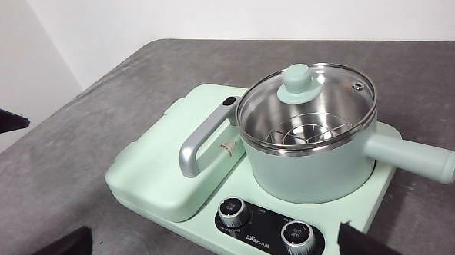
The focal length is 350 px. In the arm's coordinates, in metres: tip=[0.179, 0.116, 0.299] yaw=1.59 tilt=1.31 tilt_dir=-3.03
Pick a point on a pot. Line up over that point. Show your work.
Pot: pixel (308, 166)
Where the gripper would land: below the image
Error right in the image ~ 0.051 m
Error up in the image ~ 0.203 m
Image right, in the arm's axes = (cos(yaw), sin(yaw)) = (cos(1.59), sin(1.59)) = (-0.019, 1.000)
Image up, in the arm's axes = (-sin(yaw), cos(yaw)) = (-1.000, -0.019)
Move = error right * image right + error up * image up = 0.051 * (-0.019, 1.000) + 0.203 * (-1.000, -0.019) = (-0.204, 0.047) m
Target = tip + move = (0.179, 0.116) + (-0.204, 0.047) = (-0.025, 0.163) m
Distance to move = sqrt((-0.204)**2 + 0.047**2) = 0.209 m
Lined up before moving (within 0.02 m)? 0.209 >= 0.02, so no
